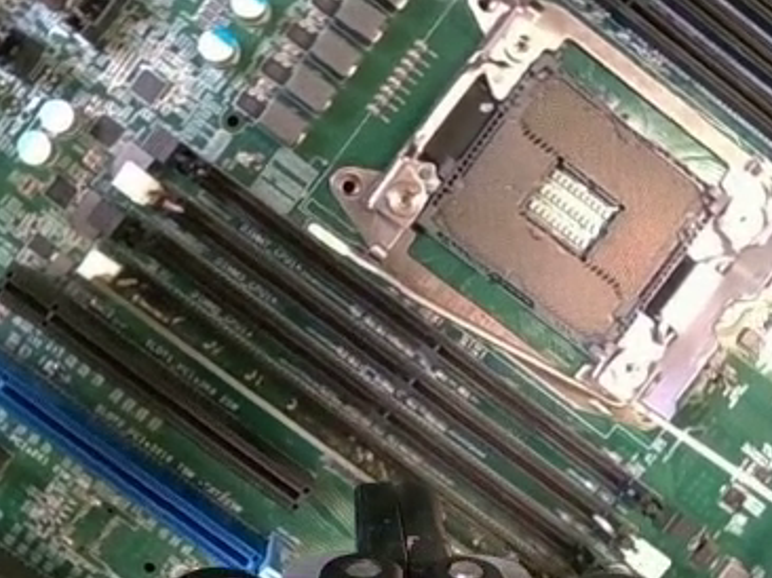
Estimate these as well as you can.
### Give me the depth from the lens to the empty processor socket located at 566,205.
20.5cm

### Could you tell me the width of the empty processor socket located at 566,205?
5.8cm

